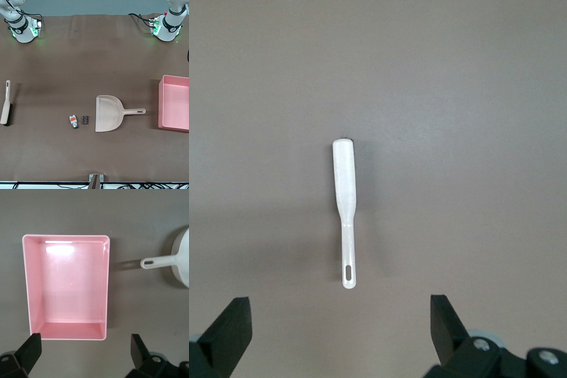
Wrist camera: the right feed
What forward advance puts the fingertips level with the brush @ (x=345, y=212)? About 41.0 cm.
